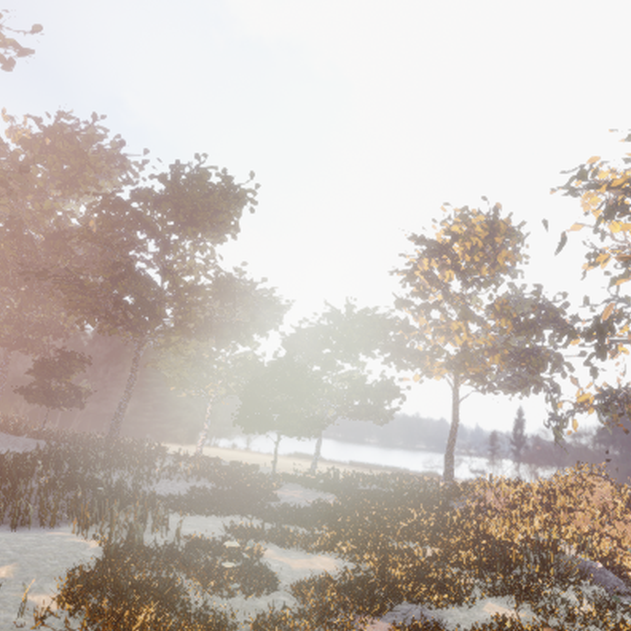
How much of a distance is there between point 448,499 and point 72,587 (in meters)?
30.6

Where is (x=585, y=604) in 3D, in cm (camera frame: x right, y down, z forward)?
(937, 994, 1817)

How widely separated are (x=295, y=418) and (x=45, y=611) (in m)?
28.8

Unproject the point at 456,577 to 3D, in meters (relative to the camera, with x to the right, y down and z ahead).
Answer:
(4.99, 9.17, 18.49)

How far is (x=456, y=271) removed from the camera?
2296 inches

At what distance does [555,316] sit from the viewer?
56.8m

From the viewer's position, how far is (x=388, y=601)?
15155mm

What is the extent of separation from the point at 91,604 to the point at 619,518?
117ft

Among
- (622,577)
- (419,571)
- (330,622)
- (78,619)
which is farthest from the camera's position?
(622,577)

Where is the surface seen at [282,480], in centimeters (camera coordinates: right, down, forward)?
(-247, 1257, 4014)

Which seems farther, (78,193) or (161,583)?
(78,193)

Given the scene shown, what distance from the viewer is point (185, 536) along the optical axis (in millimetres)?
18560

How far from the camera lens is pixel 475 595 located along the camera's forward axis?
1673 centimetres

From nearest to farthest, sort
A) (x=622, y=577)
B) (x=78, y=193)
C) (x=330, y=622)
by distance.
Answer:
(x=330, y=622) < (x=622, y=577) < (x=78, y=193)

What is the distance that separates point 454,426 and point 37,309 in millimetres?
50488

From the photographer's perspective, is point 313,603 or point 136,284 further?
point 136,284

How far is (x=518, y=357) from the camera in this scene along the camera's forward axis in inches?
2085

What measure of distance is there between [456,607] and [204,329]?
1317 inches

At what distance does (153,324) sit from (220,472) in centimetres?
1380

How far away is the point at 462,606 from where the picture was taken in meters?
16.2

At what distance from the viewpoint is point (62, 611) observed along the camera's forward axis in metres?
11.7

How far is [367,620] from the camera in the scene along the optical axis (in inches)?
551

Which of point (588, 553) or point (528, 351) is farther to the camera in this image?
point (528, 351)
